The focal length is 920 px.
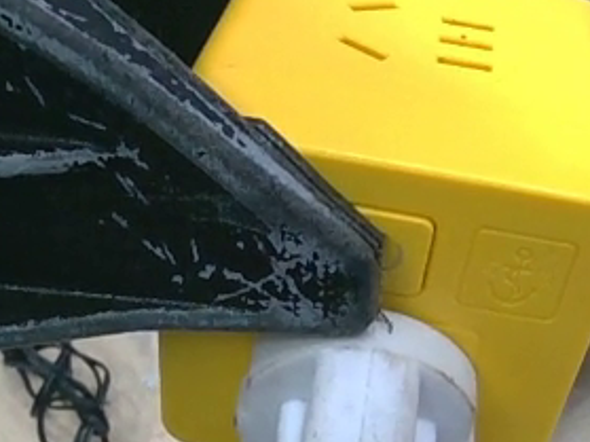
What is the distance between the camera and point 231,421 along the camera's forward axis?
0.132 metres

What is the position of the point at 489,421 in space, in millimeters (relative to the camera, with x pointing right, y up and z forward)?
(27, -28, 125)

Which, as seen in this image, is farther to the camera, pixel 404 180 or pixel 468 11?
pixel 468 11

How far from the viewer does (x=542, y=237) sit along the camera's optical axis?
0.357 ft

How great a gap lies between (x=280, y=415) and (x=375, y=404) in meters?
0.014

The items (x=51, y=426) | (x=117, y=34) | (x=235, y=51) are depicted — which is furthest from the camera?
(x=51, y=426)

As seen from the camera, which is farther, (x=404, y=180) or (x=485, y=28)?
(x=485, y=28)

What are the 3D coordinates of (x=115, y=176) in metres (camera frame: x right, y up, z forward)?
(-0.019, 0.004, 0.102)

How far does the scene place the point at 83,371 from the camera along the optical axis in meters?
0.450

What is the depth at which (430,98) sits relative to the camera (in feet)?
0.393

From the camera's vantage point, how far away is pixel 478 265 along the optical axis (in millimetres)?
112

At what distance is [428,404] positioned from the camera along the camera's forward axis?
0.114m

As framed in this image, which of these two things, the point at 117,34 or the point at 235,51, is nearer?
the point at 117,34

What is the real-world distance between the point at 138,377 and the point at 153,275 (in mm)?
342

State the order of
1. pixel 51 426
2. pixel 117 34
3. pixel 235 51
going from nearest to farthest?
pixel 117 34 < pixel 235 51 < pixel 51 426

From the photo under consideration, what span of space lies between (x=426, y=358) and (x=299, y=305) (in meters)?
0.018

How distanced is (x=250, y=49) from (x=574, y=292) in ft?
0.174

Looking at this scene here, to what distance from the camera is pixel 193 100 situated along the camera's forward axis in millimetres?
98

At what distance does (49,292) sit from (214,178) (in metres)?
0.027

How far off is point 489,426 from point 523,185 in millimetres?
38

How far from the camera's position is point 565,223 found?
10.8cm

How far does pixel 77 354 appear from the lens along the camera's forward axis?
44.8 cm

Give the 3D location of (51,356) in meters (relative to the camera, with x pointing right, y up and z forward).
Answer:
(-0.121, -0.068, 0.461)
